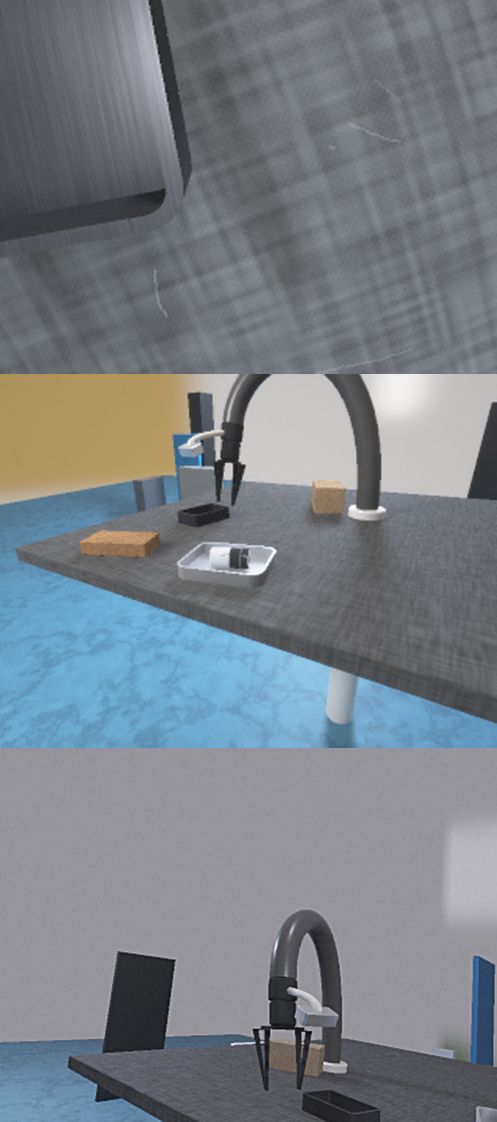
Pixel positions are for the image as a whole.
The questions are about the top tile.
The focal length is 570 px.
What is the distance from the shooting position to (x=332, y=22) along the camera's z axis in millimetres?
146

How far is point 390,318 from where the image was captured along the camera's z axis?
6.52 inches

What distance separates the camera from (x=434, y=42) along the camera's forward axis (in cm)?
14.8

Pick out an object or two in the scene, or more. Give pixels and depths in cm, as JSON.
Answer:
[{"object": "tray", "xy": [10, 31], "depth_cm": 14.1}]

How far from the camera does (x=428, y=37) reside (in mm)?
148

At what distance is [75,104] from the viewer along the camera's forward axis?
14.6 centimetres

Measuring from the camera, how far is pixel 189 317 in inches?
6.45

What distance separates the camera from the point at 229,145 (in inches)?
6.02

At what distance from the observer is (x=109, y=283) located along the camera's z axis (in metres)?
0.161
